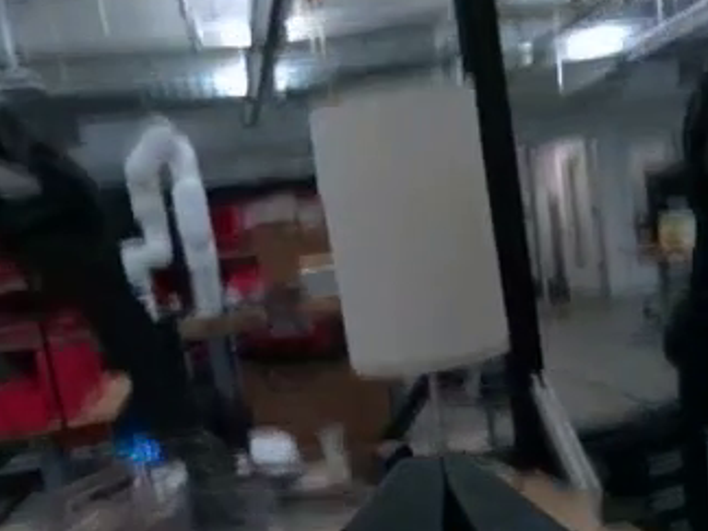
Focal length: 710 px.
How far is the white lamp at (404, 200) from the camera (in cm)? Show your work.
True size ≈ 24.7 cm
Edge pixels: (388, 85), (429, 373)
Size in the image = √((429 - 388)² + (373 - 85)²) = 291 px
Distance = focal length · true size / size in the image = 710 · 24.7 / 291 = 60.3 cm
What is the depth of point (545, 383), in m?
0.790
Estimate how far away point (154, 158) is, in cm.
226.2
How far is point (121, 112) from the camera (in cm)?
455.0
